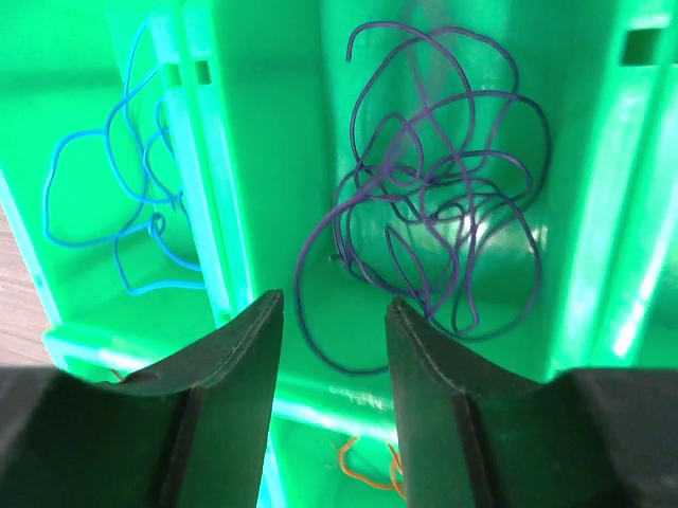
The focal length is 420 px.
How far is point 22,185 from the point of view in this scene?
0.194 meters

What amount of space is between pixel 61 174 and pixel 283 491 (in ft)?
0.636

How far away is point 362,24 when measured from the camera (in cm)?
17.0

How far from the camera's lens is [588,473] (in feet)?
0.120

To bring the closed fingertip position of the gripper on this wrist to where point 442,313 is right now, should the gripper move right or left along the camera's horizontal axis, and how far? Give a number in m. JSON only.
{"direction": "right", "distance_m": 0.051}

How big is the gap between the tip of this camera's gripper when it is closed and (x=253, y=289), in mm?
31

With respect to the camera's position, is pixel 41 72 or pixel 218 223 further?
pixel 41 72

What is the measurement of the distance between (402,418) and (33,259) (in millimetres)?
194

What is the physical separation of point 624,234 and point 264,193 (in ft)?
0.370

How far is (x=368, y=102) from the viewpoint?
184 mm

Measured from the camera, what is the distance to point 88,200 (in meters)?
0.225

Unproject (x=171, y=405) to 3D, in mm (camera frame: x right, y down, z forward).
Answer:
(-22, 20, 54)

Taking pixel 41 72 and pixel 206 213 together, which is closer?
pixel 206 213

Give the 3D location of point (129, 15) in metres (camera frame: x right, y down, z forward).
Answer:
(-0.106, -0.120, 0.207)

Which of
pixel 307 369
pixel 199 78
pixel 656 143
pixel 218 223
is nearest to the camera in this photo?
pixel 656 143

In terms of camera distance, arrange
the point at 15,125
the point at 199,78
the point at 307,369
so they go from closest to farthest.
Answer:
the point at 199,78, the point at 307,369, the point at 15,125

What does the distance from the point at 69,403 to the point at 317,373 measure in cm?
13.1

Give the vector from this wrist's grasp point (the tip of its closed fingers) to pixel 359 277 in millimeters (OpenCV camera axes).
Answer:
(13, -5, 66)

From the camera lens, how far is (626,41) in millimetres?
86

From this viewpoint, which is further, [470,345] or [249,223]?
[470,345]

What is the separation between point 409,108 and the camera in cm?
17.8

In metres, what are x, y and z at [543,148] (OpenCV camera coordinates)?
(0.082, -0.042, 0.165)

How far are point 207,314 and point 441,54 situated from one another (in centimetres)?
15.9

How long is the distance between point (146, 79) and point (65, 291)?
0.390ft

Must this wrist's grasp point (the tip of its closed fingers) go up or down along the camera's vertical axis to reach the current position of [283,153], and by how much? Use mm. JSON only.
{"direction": "up", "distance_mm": 57}

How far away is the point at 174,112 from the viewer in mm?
132

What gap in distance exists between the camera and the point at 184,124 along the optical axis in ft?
0.433
